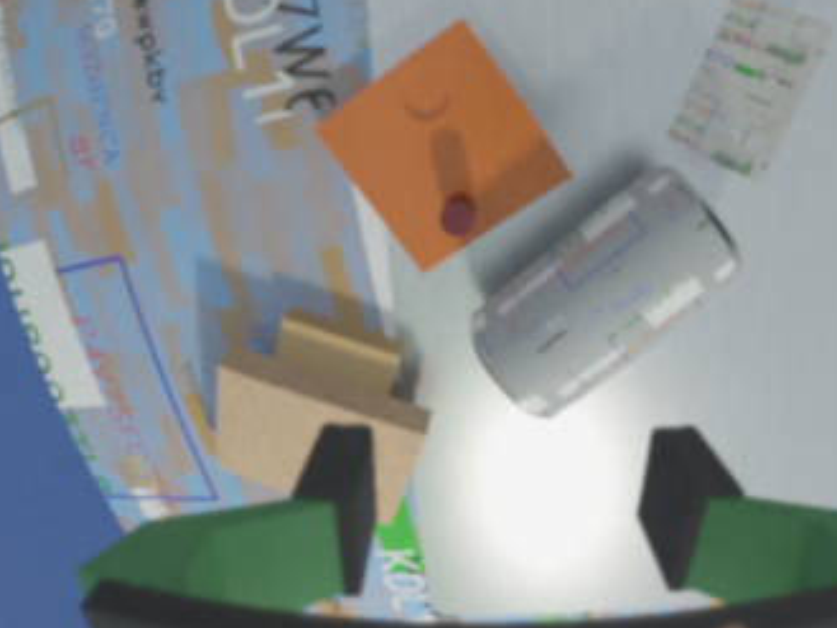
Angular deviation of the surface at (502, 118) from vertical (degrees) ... 90°
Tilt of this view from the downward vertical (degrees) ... 25°
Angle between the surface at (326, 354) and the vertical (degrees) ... 90°
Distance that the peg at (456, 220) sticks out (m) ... 0.02 m
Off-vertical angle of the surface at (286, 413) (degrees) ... 77°
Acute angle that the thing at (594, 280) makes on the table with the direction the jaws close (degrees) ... 43°
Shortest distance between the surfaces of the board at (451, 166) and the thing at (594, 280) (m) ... 0.02 m
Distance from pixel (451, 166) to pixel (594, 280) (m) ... 0.09 m
